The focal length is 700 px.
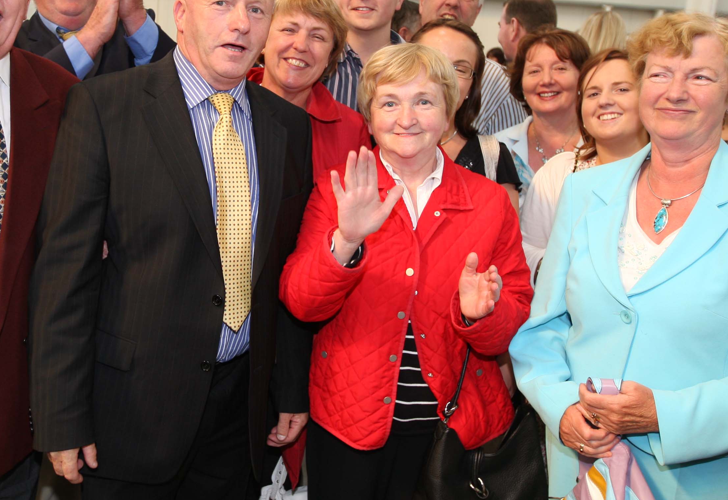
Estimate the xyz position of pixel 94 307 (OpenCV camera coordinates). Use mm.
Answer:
(-690, 147, 1753)

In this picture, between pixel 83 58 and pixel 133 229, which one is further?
pixel 83 58

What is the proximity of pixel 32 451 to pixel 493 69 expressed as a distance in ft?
9.35

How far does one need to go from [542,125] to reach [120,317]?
216cm

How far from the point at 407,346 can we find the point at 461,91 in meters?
1.16

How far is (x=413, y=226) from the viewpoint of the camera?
205 cm

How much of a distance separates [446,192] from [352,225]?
0.41 m

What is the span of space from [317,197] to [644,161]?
928mm

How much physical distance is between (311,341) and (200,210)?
2.04ft

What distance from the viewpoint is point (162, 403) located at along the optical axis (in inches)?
71.6

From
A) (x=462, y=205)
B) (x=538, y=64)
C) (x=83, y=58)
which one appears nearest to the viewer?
(x=462, y=205)

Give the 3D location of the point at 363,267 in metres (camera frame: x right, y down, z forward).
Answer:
(0.00, 0.04, 1.84)

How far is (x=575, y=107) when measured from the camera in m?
3.10

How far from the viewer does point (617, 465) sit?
5.73ft

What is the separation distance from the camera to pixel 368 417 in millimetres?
1994

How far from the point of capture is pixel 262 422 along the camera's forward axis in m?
2.03

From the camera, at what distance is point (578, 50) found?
10.1ft

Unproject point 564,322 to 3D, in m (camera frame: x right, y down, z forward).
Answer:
(0.56, 0.20, 2.03)

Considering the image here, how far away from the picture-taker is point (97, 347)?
5.91 feet

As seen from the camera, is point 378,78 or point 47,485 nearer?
point 378,78

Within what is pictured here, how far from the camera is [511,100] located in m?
3.88

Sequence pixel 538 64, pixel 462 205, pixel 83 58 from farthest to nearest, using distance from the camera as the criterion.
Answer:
pixel 538 64, pixel 83 58, pixel 462 205

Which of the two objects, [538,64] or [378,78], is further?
[538,64]
